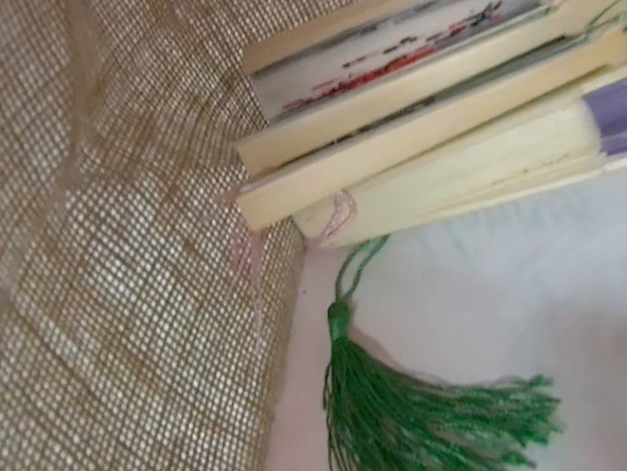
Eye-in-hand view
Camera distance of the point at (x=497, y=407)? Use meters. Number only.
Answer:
0.173
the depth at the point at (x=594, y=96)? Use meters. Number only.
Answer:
0.170
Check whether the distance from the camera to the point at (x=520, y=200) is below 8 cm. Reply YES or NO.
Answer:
NO
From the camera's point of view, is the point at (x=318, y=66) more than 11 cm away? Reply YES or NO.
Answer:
YES
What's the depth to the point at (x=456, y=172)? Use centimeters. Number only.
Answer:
19.2
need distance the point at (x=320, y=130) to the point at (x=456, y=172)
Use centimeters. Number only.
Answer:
4.7
